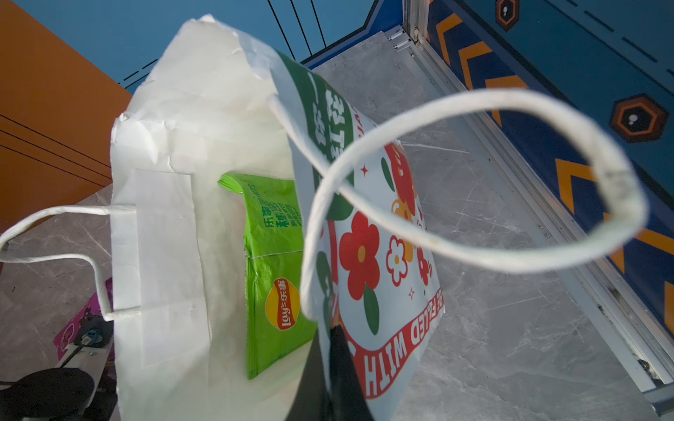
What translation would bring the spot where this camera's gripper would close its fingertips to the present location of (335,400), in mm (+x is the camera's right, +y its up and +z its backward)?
(3, 2, 33)

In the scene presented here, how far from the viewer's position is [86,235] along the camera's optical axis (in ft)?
1.858

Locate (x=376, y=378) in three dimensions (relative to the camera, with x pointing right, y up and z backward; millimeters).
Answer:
(21, -74, -106)

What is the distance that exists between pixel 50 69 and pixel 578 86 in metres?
0.777

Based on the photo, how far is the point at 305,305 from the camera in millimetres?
74

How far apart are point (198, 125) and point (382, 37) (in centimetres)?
48.5

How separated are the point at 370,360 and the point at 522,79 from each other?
41.4cm

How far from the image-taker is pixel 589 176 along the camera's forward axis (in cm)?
29.7

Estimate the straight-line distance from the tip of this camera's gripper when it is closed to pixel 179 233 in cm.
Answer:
16.5

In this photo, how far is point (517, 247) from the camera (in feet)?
1.019

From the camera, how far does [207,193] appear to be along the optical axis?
215 mm

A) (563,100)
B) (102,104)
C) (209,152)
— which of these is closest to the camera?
(209,152)

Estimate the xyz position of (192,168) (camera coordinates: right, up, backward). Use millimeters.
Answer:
(-118, 28, -204)

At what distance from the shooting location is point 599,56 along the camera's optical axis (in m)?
0.237

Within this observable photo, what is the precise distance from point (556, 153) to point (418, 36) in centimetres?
36.5

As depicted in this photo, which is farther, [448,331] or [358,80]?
[358,80]

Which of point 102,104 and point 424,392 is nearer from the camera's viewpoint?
point 424,392

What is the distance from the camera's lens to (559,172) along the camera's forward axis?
0.337m

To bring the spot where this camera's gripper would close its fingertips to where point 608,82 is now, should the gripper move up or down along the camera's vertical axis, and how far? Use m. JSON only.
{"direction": "up", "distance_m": 0.165}

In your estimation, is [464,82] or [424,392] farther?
[464,82]

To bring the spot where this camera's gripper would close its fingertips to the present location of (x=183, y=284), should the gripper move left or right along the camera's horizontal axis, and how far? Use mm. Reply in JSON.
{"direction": "left", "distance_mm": 116}

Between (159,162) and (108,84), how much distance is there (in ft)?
1.399

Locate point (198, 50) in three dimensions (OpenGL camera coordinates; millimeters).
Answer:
(-59, 65, -107)

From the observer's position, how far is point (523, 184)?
367mm

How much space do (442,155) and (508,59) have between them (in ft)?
0.500

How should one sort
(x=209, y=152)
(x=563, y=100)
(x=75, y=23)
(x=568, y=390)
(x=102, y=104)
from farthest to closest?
1. (x=102, y=104)
2. (x=75, y=23)
3. (x=563, y=100)
4. (x=568, y=390)
5. (x=209, y=152)

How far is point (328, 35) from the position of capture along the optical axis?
508mm
